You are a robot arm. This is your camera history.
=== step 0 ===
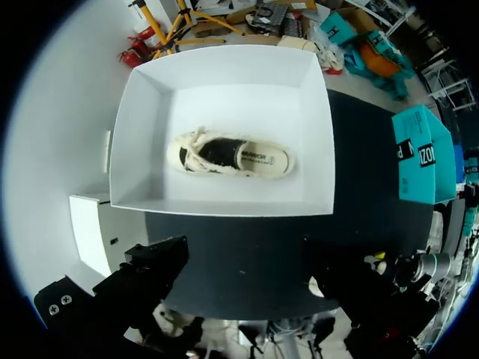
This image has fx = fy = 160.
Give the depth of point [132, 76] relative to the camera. 215 mm
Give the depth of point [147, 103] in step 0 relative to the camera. 294 mm
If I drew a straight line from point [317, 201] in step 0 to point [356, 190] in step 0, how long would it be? 183 mm
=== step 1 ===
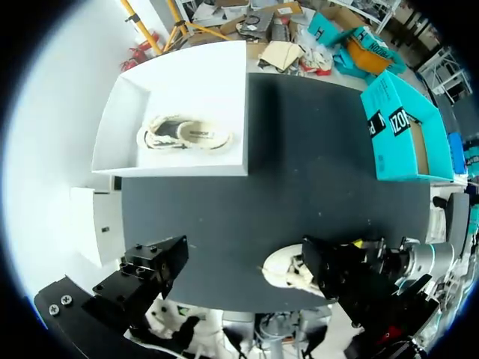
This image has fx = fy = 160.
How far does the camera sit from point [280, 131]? 366 mm
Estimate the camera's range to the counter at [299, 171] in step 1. 357 mm
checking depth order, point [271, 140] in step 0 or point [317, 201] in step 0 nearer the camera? Point [317, 201] in step 0
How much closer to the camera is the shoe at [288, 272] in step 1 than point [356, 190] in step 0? 53 mm
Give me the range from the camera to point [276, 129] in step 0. 339 mm
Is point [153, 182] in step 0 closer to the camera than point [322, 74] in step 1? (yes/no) Yes
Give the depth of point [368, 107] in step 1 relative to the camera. 325 mm
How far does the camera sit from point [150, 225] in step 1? 374 mm
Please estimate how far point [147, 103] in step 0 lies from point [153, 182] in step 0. 200 mm
